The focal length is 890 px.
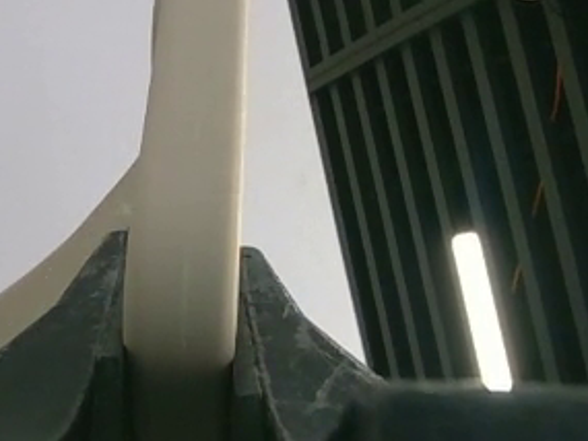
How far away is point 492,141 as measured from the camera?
249.7 centimetres

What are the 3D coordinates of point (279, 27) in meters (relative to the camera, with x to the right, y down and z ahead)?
(-0.020, -0.234, 1.069)

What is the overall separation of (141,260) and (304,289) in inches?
37.18

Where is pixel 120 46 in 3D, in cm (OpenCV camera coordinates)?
(-19.5, -19.4, 96.9)

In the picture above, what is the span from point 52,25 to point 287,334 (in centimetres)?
90.3

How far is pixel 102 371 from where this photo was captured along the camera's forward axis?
89mm

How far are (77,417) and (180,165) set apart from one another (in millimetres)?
41

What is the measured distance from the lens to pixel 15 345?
0.097 meters

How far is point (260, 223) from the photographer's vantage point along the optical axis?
1028 millimetres

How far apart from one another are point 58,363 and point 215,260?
0.073ft

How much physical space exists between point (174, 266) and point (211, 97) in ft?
0.079

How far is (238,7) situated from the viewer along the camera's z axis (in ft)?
0.402

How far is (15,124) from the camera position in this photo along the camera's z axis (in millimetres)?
908

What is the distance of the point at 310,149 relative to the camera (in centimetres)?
107.4

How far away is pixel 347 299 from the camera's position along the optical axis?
3.520 feet

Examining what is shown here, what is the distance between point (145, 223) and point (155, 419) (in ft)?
0.073

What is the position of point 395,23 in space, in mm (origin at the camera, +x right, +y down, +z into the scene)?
(303, -610, 2760)

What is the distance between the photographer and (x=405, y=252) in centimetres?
299.6
